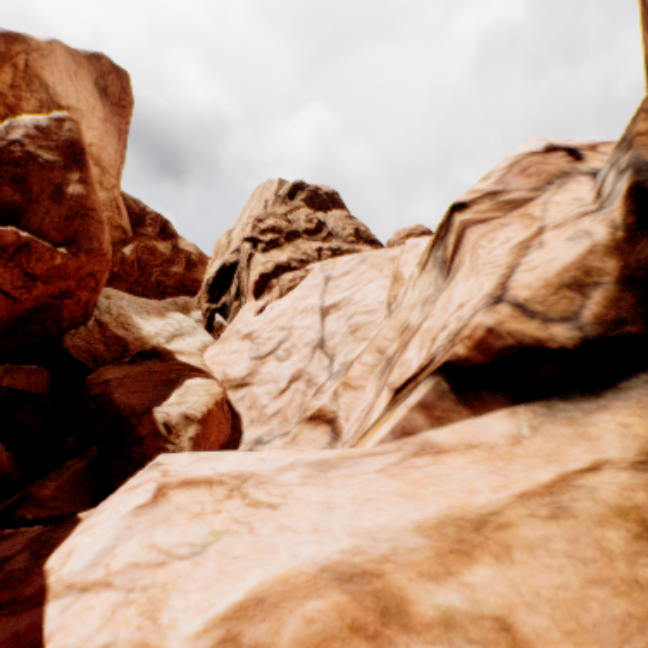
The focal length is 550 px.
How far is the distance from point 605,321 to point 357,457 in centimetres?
308

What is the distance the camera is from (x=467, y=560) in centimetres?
423

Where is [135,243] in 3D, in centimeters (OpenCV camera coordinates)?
(-1481, -617, 4181)

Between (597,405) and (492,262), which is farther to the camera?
(492,262)

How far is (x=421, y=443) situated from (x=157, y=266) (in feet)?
128

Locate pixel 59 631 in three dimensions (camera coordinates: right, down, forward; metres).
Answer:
(-2.05, 2.39, 3.84)

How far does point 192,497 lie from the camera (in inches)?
220

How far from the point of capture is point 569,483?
5065 mm

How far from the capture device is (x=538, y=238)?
7.75m

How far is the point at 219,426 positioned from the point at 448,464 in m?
16.6

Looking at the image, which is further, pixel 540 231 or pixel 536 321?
pixel 540 231

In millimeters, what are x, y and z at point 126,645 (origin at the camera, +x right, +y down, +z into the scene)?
(-1409, 2300, 3595)

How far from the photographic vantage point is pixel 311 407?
1107cm

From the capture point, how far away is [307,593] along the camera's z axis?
3963 millimetres

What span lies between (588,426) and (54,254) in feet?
69.5

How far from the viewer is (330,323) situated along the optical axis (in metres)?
24.0

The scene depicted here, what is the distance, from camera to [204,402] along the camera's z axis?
69.3ft

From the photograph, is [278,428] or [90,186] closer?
[278,428]

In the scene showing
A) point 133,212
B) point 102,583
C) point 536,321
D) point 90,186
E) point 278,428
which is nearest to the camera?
point 102,583

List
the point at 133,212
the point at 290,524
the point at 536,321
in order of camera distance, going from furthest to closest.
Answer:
the point at 133,212 → the point at 536,321 → the point at 290,524

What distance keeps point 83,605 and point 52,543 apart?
8.46 ft

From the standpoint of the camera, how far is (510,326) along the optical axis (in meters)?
6.45

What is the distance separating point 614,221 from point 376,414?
146 inches
